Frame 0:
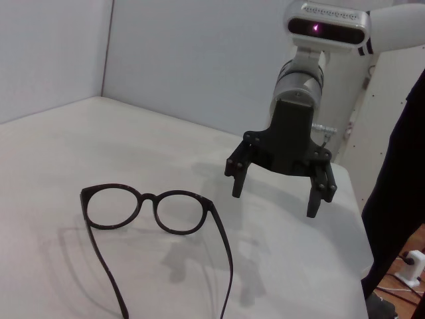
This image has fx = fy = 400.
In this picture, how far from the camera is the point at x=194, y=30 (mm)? 855 millimeters
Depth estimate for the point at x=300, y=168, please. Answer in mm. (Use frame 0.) 459 millimeters
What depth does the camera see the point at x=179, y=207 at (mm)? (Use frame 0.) 534 millimeters
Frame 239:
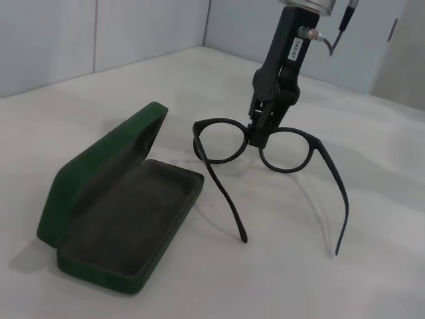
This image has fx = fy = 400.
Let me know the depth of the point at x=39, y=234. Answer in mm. 268 millimeters
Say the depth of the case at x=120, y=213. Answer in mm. 334 millimeters
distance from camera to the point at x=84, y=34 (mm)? 594 millimeters
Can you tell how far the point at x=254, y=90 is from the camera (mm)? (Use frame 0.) 863 millimeters
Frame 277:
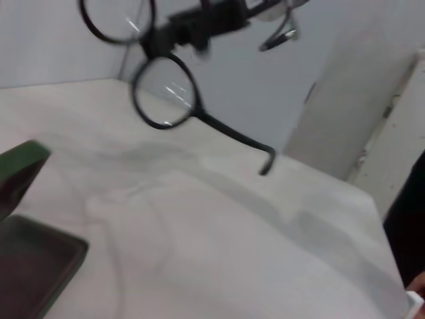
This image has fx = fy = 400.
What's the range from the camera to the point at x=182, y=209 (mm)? 454 millimeters
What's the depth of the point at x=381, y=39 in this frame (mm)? 1621 millimeters
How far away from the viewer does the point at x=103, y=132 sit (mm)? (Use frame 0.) 731 millimeters
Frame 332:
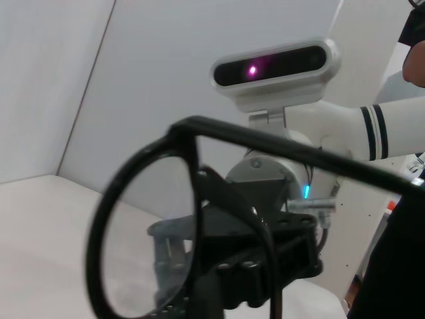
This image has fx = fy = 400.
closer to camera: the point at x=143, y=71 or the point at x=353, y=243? the point at x=143, y=71
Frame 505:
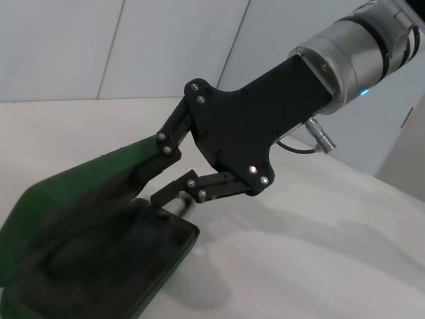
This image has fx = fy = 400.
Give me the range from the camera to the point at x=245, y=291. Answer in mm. 319 millimeters
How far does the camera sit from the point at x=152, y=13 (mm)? 613 millimeters
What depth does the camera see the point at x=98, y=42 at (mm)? 547 millimeters
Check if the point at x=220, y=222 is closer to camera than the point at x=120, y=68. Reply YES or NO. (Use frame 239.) YES
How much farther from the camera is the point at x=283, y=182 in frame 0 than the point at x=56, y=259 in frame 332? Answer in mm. 214 millimeters
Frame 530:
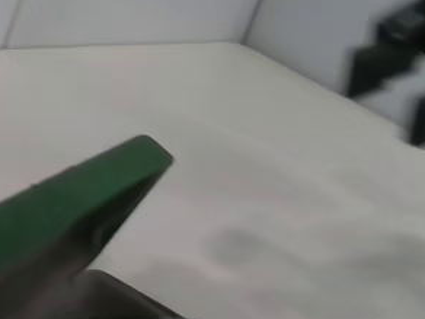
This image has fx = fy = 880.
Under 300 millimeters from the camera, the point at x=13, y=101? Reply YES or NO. NO
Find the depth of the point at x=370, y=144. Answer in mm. 779 millimeters
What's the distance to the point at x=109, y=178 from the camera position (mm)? 297 millimeters
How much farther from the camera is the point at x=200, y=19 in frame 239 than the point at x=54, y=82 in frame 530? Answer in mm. 301 millimeters
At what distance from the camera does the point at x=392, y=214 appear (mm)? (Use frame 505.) 634 millimeters
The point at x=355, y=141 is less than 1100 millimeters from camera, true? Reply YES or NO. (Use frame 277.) NO
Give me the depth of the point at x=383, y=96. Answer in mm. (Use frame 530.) 886 millimeters
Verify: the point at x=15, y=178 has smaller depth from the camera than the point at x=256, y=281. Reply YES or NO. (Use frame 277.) YES
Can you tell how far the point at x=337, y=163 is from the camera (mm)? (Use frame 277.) 1852 millimeters
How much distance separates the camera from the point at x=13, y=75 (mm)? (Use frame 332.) 571 millimeters
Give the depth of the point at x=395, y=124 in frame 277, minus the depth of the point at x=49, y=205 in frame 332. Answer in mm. 1093 millimeters
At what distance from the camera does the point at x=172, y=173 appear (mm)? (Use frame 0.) 631 millimeters
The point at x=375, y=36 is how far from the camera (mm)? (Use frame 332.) 1722 millimeters
